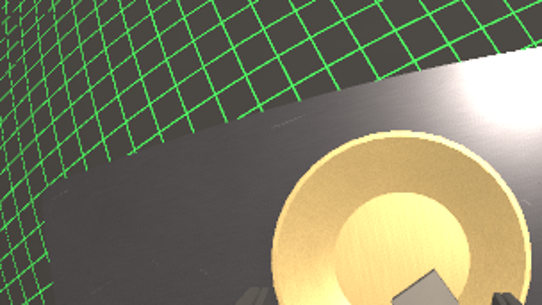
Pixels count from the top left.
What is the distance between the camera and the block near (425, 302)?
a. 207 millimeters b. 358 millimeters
a. 207 millimeters
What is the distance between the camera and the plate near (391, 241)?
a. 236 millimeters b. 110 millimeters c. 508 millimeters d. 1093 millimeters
a. 236 millimeters
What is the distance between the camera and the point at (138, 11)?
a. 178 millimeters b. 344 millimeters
b. 344 millimeters
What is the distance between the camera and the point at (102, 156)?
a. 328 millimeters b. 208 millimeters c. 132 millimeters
a. 328 millimeters
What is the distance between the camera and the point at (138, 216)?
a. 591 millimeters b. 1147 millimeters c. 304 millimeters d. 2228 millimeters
c. 304 millimeters
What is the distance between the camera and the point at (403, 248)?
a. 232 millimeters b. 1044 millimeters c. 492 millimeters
a. 232 millimeters
